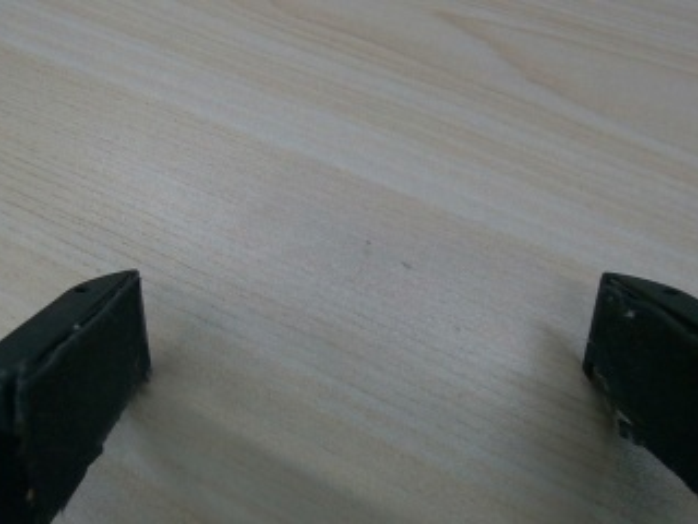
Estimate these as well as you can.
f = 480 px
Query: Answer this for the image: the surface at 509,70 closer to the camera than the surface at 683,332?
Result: nope
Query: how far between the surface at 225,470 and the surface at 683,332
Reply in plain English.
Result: distance from the surface at 225,470 to the surface at 683,332 is roughly 0.081 metres
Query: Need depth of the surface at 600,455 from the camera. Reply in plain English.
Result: Relative to the camera, the surface at 600,455 sits at a depth of 0.097 metres.
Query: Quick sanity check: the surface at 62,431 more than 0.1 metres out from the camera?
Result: nope
